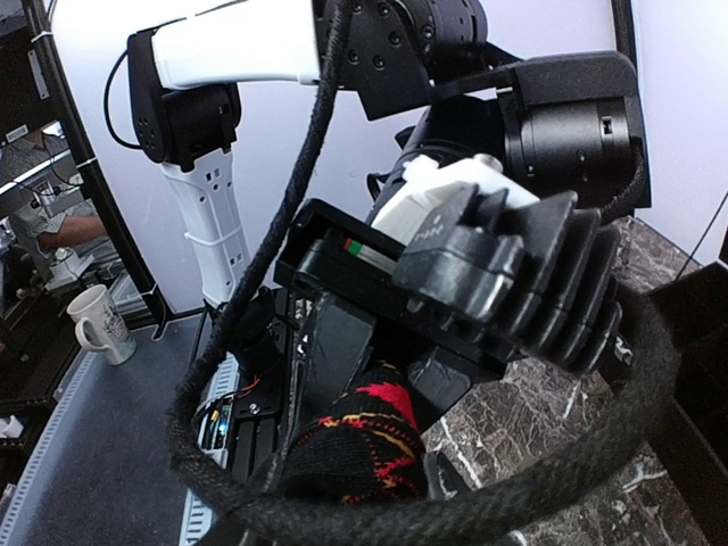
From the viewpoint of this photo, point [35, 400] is 569 mm away.
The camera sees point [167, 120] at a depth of 288 mm.
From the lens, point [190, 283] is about 728 mm away.
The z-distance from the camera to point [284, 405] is 491 mm.
